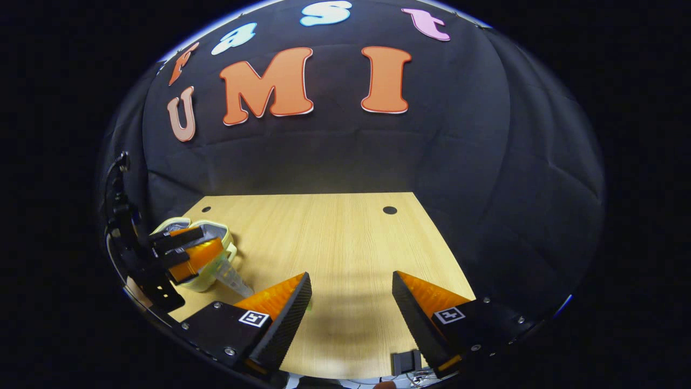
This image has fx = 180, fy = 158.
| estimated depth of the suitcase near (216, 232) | 46.5 centimeters. |
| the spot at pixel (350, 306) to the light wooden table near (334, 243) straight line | 22.1 centimeters. |
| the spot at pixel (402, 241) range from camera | 48.7 centimeters. |
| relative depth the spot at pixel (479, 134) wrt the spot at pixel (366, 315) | 17.2 centimeters. |
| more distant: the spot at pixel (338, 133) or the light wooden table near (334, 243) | The spot at pixel (338, 133). |
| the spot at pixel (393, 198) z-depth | 71.8 centimeters. |
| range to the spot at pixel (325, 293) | 34.0 centimeters. |
